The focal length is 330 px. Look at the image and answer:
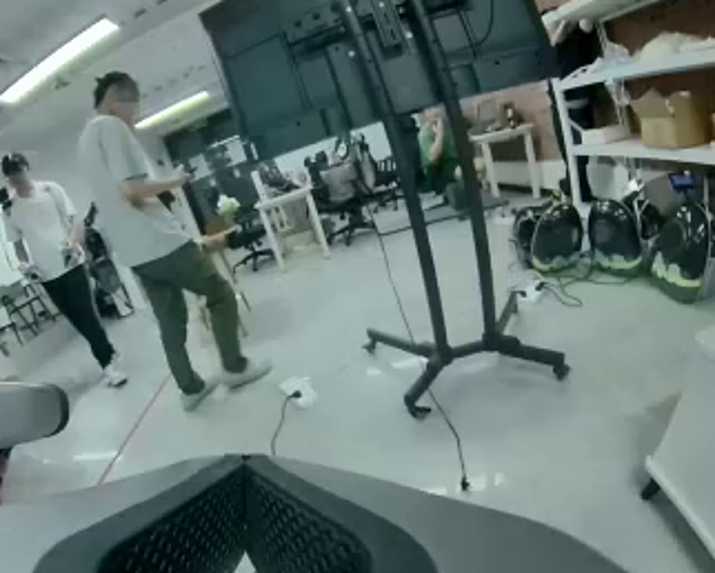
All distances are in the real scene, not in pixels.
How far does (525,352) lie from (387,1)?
4.340ft

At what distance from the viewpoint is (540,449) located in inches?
39.25

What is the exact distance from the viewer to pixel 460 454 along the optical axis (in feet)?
3.456

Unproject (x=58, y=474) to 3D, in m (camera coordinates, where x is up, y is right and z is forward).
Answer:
(-0.985, -1.426, 1.121)

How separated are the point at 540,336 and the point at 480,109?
3145mm

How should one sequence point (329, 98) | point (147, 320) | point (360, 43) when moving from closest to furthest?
point (360, 43), point (329, 98), point (147, 320)

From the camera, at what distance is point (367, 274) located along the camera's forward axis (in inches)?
112.14

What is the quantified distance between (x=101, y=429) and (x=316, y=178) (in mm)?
3561

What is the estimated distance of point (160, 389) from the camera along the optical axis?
1796 millimetres

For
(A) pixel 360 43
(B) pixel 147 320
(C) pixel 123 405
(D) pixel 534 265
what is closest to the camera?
(A) pixel 360 43

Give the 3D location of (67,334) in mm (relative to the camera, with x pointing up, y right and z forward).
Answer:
(-638, -3671, 3279)

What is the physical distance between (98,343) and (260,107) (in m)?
1.919

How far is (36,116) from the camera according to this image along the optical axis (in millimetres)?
2571

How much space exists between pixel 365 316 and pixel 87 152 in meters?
1.751

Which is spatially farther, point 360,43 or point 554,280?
point 554,280

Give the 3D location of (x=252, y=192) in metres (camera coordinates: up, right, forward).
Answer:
(1.227, -1.301, 4.095)

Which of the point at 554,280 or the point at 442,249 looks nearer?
the point at 554,280

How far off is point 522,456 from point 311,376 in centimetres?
98.8

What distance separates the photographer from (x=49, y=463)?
1.193 m

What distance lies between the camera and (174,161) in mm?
4462

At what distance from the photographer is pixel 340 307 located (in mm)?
2340

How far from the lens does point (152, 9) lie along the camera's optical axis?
2226 millimetres

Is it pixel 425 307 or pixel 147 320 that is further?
pixel 147 320
